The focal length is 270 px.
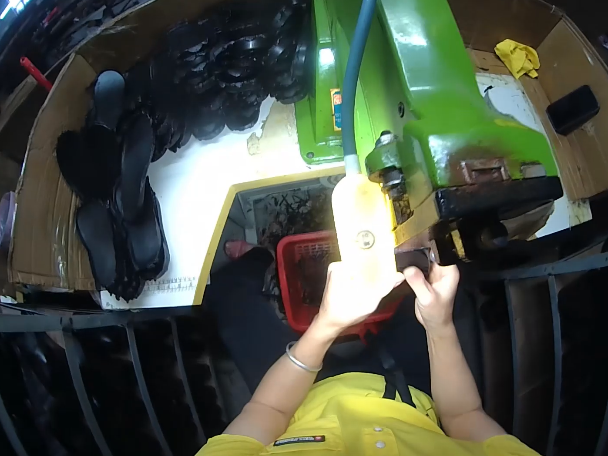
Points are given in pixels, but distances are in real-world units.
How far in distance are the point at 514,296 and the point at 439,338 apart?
2.192 feet

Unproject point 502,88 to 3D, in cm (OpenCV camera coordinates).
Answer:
(51.3, -37.9, 49.4)

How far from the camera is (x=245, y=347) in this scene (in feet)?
3.752

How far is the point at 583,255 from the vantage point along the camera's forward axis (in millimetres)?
499

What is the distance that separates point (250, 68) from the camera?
35.7 cm

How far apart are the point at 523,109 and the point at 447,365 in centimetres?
65.7

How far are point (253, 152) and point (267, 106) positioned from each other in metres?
0.109

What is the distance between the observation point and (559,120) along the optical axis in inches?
17.18

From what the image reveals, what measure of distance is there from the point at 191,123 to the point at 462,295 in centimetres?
131.8

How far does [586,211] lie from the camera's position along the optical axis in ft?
1.302

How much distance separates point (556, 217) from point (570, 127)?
31.0 centimetres

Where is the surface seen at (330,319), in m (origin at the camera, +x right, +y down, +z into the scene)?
(0.030, 0.110, 0.310)

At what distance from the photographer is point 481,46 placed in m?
0.506

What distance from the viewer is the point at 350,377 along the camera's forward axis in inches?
16.57

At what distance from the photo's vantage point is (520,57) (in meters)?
0.460

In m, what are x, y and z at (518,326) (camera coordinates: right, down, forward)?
(0.743, 0.366, 0.673)

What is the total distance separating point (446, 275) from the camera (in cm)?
29.8
